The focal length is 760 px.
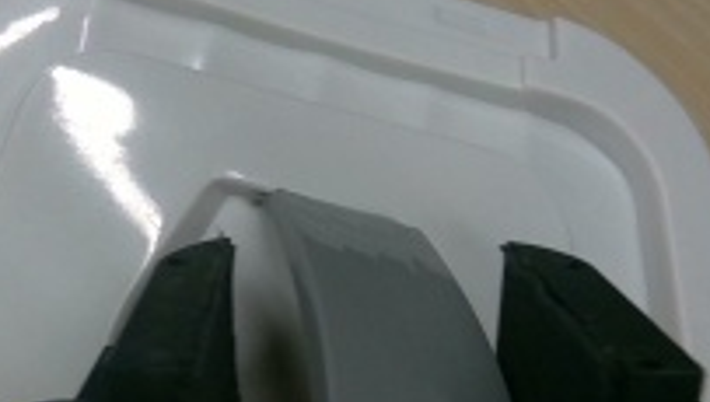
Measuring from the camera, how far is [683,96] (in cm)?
35.2

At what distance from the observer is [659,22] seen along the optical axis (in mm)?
372

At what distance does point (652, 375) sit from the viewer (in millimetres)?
72

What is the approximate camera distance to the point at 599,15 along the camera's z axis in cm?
36.9
